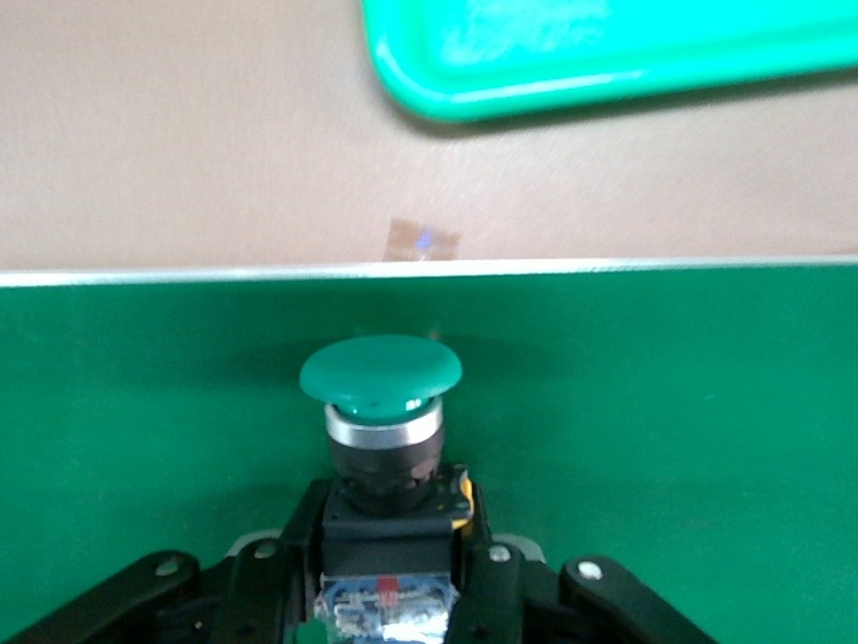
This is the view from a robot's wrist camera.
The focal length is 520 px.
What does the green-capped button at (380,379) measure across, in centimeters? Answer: roughly 3.9 cm
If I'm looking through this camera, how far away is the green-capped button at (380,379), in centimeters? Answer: roughly 12.5 cm
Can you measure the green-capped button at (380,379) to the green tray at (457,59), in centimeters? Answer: roughly 14.1 cm
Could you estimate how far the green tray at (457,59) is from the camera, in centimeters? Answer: roughly 20.1 cm
